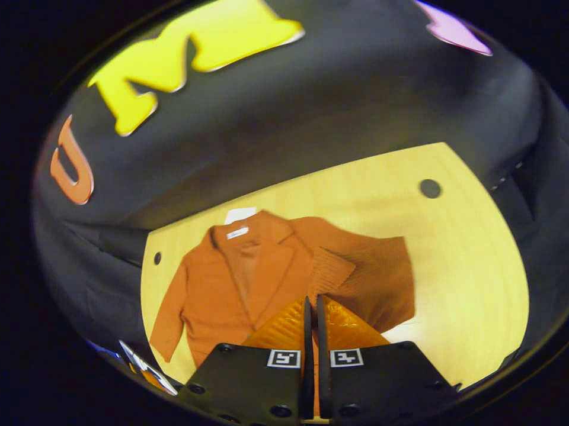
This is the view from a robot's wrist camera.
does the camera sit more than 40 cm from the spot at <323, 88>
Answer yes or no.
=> no
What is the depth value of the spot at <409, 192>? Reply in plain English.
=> I'd estimate 33.5 cm.
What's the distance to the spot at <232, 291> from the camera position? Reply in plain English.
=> Somewhere near 34.8 cm.
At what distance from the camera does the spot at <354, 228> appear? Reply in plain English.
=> The camera is 34.7 cm from the spot at <354, 228>.
